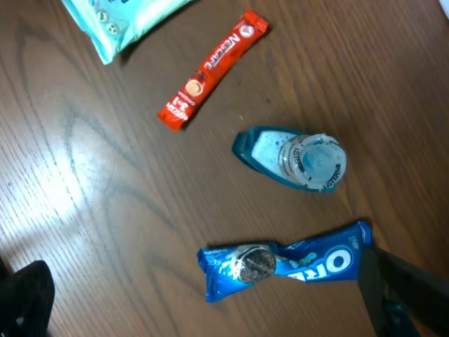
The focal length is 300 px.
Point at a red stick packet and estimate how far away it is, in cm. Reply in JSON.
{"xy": [182, 106], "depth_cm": 32.8}
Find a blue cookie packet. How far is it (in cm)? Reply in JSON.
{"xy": [320, 258], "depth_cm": 31.1}
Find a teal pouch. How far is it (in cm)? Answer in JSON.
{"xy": [116, 21], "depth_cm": 31.0}
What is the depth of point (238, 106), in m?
0.339
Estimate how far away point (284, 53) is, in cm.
33.4
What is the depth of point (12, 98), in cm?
34.6
